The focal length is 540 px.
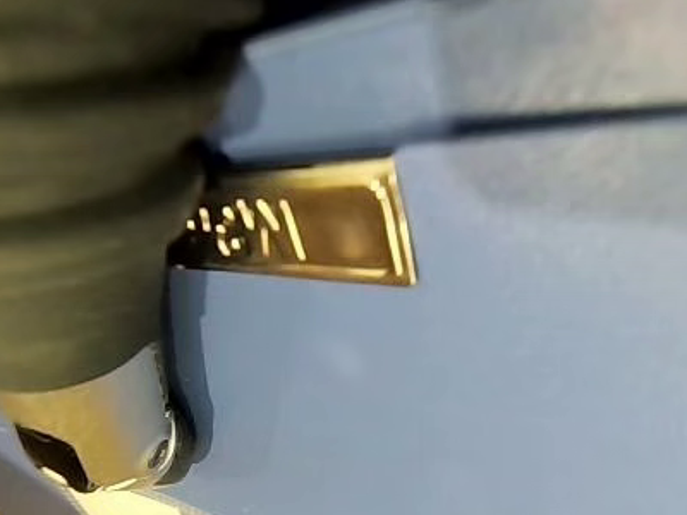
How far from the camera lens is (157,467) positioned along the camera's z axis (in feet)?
0.299

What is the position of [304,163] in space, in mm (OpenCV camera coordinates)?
(-5, -11, 64)

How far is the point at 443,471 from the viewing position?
7.7cm

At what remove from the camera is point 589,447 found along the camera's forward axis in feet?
0.212

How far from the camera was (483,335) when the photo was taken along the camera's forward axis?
0.209 ft

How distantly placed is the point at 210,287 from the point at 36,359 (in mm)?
26

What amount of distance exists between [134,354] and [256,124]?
3.7 cm

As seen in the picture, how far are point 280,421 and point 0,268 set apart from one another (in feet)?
0.164

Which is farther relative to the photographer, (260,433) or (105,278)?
(260,433)

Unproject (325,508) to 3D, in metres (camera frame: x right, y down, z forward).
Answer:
(-0.003, 0.046, 0.095)

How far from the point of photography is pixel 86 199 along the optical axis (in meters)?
0.075

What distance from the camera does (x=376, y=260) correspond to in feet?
0.214

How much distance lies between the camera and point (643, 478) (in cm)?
6.4

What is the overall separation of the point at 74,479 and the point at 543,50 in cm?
9.0

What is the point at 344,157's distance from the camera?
0.061m

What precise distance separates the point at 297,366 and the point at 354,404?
10 millimetres

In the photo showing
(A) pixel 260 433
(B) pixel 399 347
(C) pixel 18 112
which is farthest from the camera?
(A) pixel 260 433

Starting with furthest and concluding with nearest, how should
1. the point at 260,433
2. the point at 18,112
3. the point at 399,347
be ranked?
the point at 260,433 > the point at 399,347 > the point at 18,112

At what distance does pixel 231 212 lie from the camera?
0.231 feet

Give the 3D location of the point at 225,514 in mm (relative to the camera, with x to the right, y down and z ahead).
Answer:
(-26, 56, 112)

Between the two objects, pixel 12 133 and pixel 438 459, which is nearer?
pixel 12 133

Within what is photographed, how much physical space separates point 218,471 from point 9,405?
0.046 meters

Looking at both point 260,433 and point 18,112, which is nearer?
point 18,112
